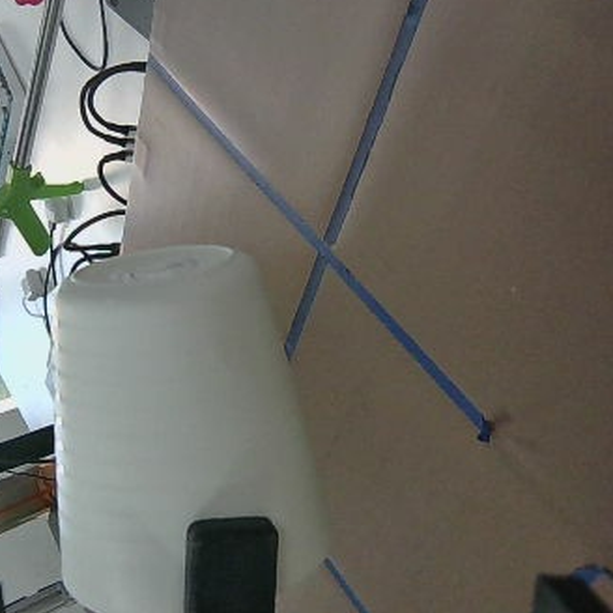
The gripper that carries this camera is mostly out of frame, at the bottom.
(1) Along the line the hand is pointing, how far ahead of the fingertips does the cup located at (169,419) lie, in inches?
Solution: Roughly 2.1 in.
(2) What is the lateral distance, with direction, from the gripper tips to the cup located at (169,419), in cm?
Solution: It comes to 2.0 cm to the left.
